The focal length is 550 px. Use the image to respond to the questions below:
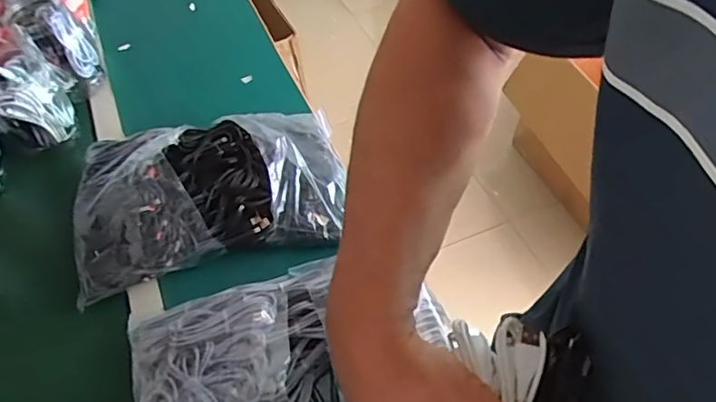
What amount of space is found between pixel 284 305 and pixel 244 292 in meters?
0.05

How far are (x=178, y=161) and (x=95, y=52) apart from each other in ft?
0.91

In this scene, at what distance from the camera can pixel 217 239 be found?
703 mm

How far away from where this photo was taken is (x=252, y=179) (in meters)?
0.75

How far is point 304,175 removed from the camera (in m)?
0.73

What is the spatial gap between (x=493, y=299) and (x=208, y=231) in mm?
1008

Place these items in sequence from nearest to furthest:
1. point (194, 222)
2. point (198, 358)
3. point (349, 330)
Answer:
point (349, 330) < point (198, 358) < point (194, 222)

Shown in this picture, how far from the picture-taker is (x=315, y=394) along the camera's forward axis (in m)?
0.61

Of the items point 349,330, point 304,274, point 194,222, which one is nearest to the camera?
point 349,330

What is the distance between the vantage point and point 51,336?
25.61 inches

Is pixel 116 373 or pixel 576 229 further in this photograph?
pixel 576 229

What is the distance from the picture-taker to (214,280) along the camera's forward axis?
70.8cm

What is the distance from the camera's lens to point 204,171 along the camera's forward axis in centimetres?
78.8

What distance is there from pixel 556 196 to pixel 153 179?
1.22m

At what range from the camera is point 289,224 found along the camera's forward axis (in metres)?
0.72

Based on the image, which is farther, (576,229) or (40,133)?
(576,229)

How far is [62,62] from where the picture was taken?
2.825 ft

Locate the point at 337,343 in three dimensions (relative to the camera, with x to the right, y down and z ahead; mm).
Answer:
(-11, 77, 296)

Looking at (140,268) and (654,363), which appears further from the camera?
(140,268)

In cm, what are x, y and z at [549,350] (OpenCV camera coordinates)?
(11.5, 9.0, 32.9)

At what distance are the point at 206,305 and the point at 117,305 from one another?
0.13 meters

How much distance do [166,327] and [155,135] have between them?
29.4 cm

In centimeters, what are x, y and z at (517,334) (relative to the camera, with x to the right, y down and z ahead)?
(9.9, 8.3, 34.1)
